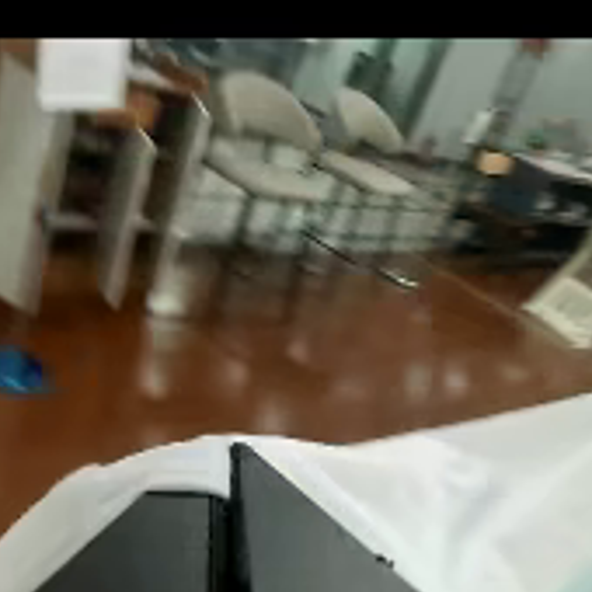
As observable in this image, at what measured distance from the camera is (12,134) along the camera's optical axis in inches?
77.71

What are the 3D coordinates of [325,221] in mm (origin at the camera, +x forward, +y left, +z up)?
(3723, -129, 328)

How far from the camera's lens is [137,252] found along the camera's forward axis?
2716 millimetres

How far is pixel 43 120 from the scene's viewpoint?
6.358ft

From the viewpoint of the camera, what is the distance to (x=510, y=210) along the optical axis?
4.32m

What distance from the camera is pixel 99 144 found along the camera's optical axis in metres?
2.44

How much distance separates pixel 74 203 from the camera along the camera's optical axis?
100.03 inches

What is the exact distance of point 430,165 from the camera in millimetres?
4627

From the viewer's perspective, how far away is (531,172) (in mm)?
4231

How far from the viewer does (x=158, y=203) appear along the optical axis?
260.3 centimetres
